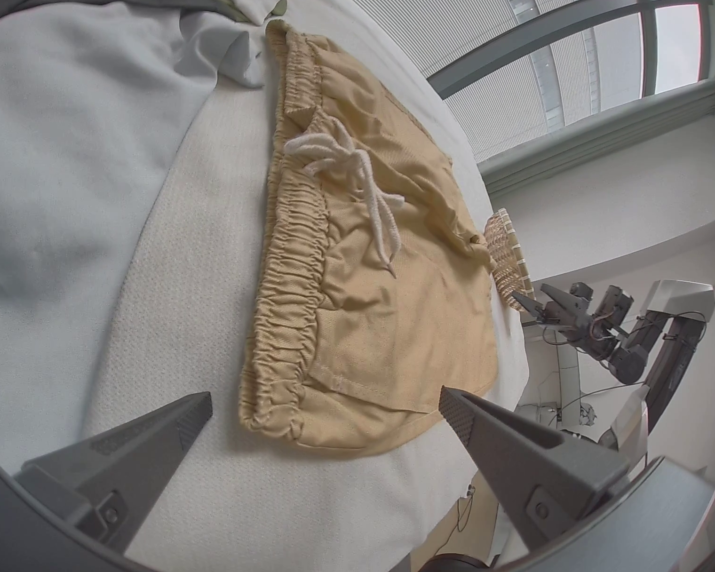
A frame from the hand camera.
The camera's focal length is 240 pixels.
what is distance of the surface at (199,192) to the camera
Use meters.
The camera is separated from the surface at (199,192) by 0.096 m.
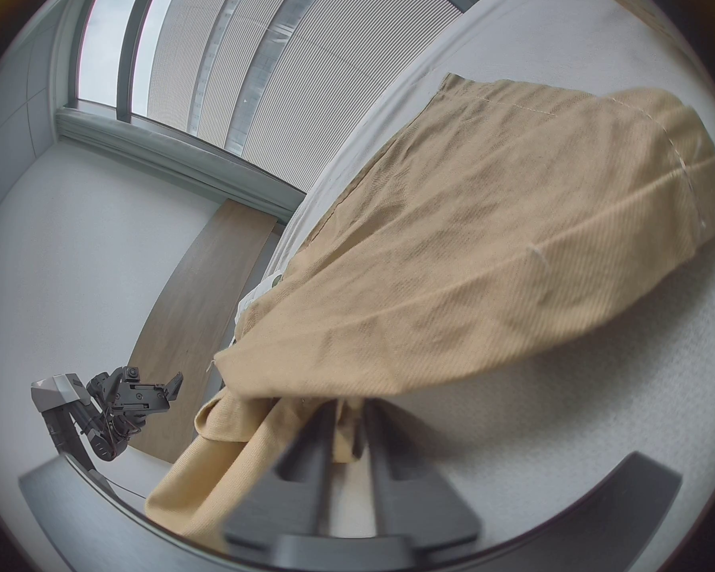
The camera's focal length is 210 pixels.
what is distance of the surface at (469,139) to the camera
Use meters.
The camera is separated from the surface at (469,139) by 0.086 m.
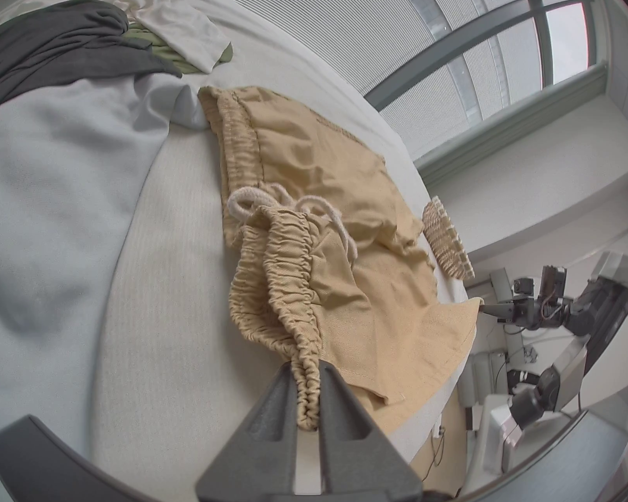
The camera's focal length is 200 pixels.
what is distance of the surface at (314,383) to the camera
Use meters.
The camera is separated from the surface at (314,383) by 0.068 m.
